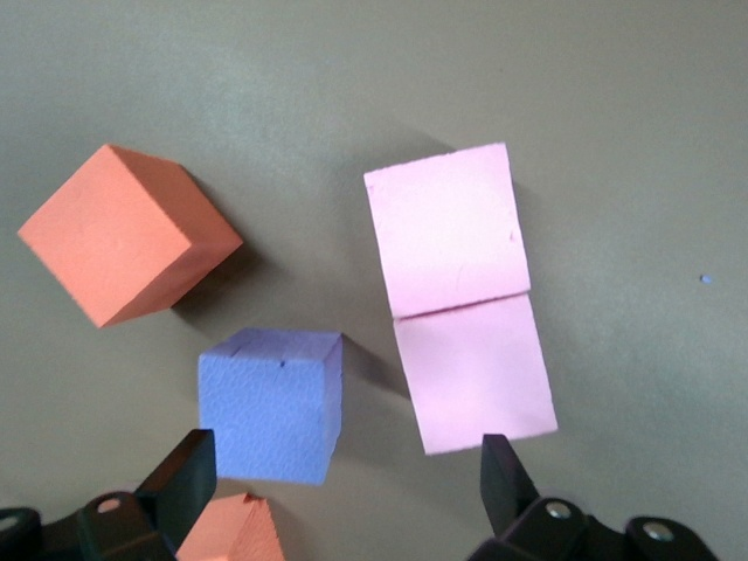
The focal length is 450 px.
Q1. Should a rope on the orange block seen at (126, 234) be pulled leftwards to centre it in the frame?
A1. no

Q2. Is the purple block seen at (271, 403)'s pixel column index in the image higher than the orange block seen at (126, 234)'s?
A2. yes

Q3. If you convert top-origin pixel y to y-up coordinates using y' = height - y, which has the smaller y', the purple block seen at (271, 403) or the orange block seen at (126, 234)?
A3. the purple block

